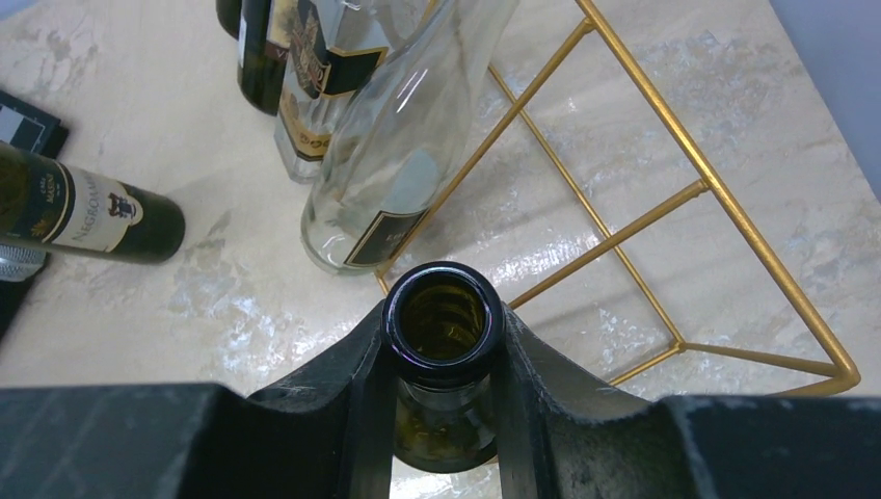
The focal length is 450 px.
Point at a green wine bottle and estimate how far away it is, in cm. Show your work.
Position in the image: (72, 212)
Edges: (71, 252), (96, 175)
Size in the image = sqrt((96 - 71)**2 + (252 - 175)**2) = 81 px
Actual size ~ 6.7 cm
Depth = focal length * actual size / size in the image = 450 * 6.7 / 81 = 37.2 cm
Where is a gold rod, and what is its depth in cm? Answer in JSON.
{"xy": [689, 192], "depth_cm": 17.5}
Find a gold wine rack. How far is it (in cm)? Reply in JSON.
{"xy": [839, 369], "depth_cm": 15.3}
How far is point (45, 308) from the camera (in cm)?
48.9
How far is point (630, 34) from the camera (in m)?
0.40
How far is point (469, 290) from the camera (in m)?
0.12
